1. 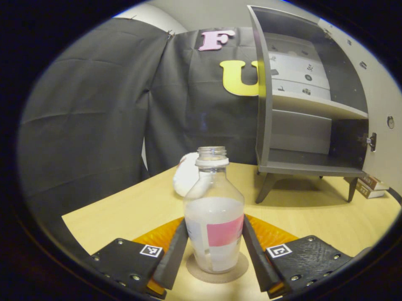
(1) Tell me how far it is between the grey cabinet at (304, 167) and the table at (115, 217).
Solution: about 51 cm
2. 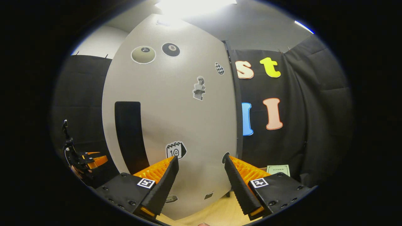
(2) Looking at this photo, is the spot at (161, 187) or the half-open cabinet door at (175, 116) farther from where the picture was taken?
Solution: the half-open cabinet door at (175, 116)
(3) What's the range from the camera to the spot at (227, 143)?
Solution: about 30 cm
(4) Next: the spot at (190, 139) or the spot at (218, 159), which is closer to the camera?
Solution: the spot at (190, 139)
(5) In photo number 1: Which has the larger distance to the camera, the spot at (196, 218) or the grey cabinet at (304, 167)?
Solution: the grey cabinet at (304, 167)
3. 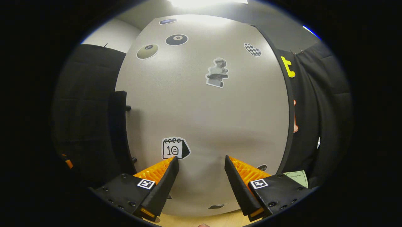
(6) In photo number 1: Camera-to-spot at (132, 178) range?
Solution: about 87 cm
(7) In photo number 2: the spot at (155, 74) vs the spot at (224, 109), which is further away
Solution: the spot at (224, 109)
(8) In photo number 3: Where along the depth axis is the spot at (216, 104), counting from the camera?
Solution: about 15 cm
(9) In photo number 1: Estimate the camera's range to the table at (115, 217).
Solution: about 26 cm
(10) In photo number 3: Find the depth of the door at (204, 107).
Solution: about 14 cm
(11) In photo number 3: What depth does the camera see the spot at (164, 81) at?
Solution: about 14 cm
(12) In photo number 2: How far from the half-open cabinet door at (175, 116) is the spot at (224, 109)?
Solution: about 16 cm
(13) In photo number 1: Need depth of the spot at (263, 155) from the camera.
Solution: about 28 cm
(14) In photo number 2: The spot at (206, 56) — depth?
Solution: about 25 cm
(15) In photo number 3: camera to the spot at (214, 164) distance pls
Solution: about 14 cm
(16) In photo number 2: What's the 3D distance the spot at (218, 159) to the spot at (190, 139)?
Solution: about 14 cm
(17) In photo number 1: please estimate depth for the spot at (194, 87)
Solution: about 80 cm
